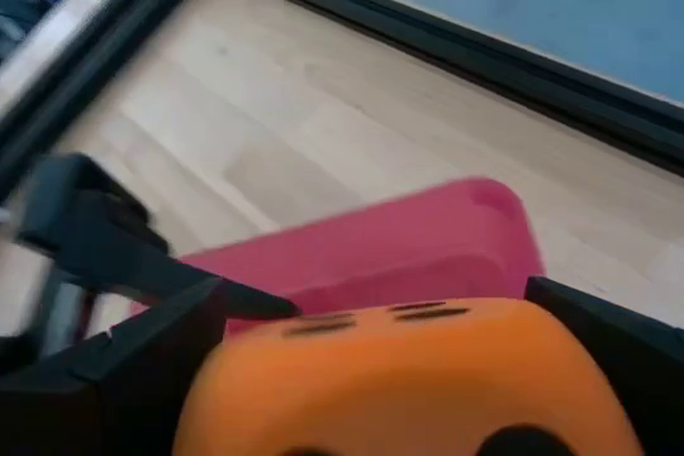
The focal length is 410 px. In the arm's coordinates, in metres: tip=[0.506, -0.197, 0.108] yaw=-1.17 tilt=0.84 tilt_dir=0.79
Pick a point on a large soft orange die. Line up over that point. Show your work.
Large soft orange die: pixel (461, 378)
Where the gripper would land: (452, 348)
Offset right in the image ≈ 0.022 m
Offset up in the image ≈ -0.022 m
Image right, in the arm's axes = (cos(yaw), sin(yaw)) = (cos(-1.17), sin(-1.17)) = (0.390, -0.921)
Image up, in the arm's axes = (-sin(yaw), cos(yaw)) = (0.921, 0.390)
Move = offset right · image right + offset up · image up = 0.022 · (0.390, -0.921) + (-0.022) · (0.921, 0.390) = (-0.012, -0.029) m
Goal = tip + move = (0.506, -0.197) + (-0.012, -0.029) = (0.494, -0.226) m
Distance to move = √((-0.012)² + (-0.029)²) = 0.031 m
Lined up before the move (within 0.02 m)? 0.031 ≥ 0.02, so no
